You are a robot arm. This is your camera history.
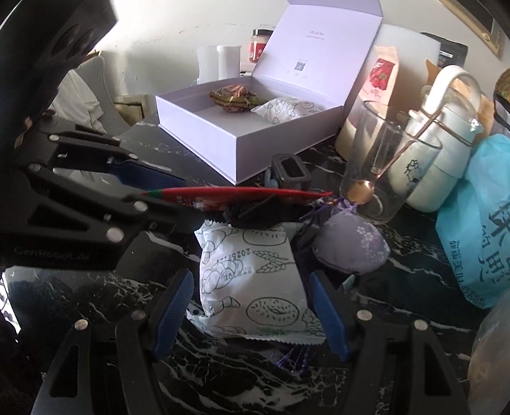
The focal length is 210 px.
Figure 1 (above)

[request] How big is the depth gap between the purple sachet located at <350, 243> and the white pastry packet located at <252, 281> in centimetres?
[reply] 3.5 centimetres
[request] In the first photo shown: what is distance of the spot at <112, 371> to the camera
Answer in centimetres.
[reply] 9.2 centimetres
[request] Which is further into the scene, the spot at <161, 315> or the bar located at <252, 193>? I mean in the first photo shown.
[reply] the bar located at <252, 193>
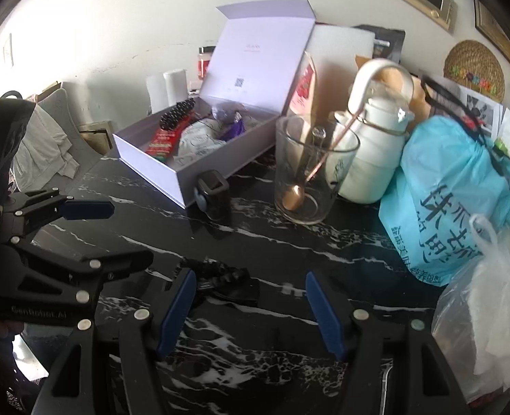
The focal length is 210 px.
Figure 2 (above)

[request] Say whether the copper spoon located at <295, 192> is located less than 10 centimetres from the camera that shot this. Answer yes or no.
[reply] no
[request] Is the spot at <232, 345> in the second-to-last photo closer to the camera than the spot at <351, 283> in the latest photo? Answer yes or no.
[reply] yes
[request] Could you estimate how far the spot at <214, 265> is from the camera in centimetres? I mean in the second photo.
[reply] 20.0 centimetres
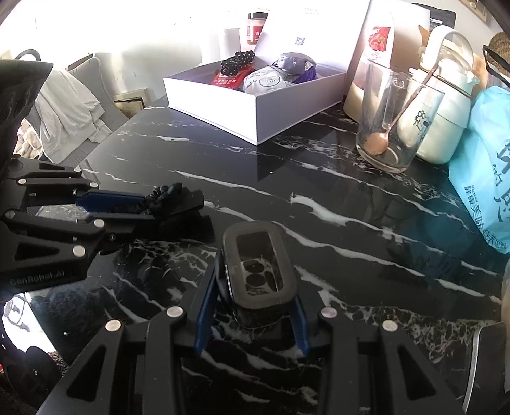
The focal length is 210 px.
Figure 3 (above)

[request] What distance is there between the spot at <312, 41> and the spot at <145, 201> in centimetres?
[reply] 39.6 centimetres
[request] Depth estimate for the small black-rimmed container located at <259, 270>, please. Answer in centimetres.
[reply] 9.3 centimetres
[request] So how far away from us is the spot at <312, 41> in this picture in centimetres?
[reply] 29.6 centimetres
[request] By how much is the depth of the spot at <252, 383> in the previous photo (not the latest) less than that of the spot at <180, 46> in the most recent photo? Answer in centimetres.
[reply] 44.7 centimetres
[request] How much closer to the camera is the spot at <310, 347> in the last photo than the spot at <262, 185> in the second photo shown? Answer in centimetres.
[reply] 23.7 centimetres
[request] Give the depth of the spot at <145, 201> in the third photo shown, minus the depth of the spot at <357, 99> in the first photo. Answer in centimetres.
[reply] -9.3 centimetres
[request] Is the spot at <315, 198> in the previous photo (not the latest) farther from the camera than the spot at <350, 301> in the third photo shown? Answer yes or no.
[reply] yes
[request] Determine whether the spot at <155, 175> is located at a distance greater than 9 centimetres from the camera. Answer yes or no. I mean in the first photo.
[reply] yes
